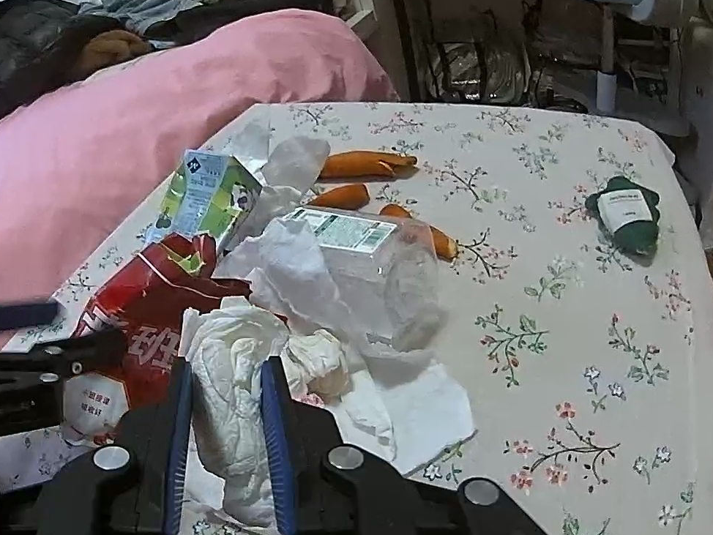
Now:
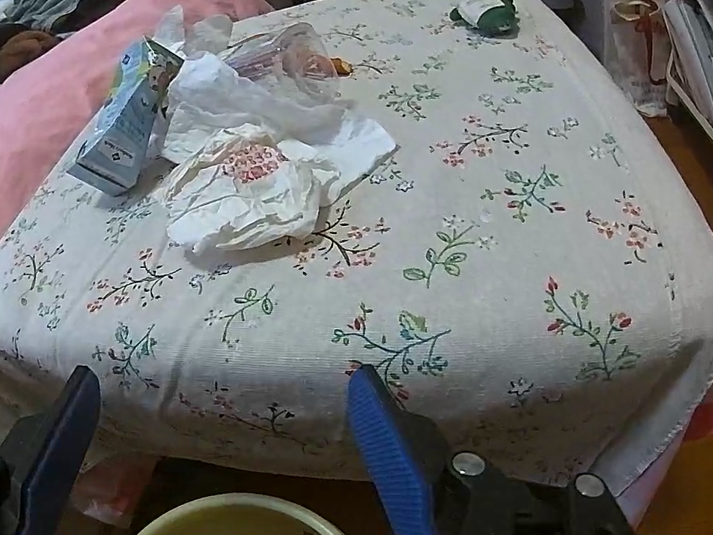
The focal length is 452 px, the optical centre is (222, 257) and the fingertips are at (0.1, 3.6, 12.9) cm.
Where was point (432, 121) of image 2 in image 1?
[523, 396]
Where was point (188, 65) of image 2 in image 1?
[276, 232]
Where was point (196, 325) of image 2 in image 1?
out of view
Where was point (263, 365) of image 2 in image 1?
out of view
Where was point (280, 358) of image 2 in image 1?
out of view
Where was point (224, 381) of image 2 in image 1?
out of view
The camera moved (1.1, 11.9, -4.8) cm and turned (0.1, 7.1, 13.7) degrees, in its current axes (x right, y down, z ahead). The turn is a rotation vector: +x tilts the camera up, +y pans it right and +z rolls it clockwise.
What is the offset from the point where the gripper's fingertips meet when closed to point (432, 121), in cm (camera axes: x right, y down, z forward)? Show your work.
In image 1: (523, 396)
Lens distortion: too large to triangulate
Depth by eye: about 24.8 cm
Right of the camera: about 13.0 cm
Down from the camera: about -8.4 cm
From the fingertips = (right, down, depth) - fingertips = (13.0, -8.4, 24.8) - (0.1, 3.6, 12.9) = (12.9, -12.0, 11.9) cm
Between the fingers? no
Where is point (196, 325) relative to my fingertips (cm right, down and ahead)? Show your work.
In image 1: out of view, so can't triangulate
Depth by eye: about 21.1 cm
Right of the camera = (x - centre x) * depth / focal length = (196 - 222) * 21.1 / 452 = -1.2 cm
Down from the camera = (y - centre y) * depth / focal length = (325 - 257) * 21.1 / 452 = 3.2 cm
From the fingertips = (right, down, depth) - fingertips = (-1.2, 3.2, 21.1) - (0.1, 3.6, 12.9) = (-1.3, -0.4, 8.2) cm
Between the fingers? no
